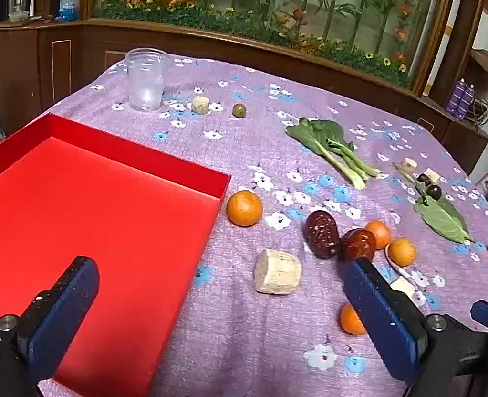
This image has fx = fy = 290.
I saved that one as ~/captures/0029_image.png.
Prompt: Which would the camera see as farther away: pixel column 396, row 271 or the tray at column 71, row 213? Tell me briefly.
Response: Probably pixel column 396, row 271.

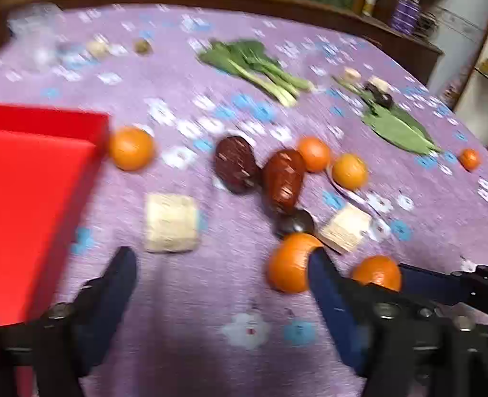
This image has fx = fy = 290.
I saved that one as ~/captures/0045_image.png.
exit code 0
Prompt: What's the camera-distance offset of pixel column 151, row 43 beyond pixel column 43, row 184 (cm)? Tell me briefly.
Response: Depth difference is 22.2cm.

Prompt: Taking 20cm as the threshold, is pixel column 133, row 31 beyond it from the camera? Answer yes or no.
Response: Yes.

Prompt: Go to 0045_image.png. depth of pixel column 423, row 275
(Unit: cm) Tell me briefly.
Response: About 16.2cm from the camera.

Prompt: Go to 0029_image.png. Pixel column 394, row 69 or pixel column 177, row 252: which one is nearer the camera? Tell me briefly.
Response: Pixel column 177, row 252 is closest.

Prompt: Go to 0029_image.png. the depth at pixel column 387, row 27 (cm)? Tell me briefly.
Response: It's roughly 121.8cm from the lens.

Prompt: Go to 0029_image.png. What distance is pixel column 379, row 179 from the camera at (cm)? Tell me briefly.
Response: That's 43.0cm.

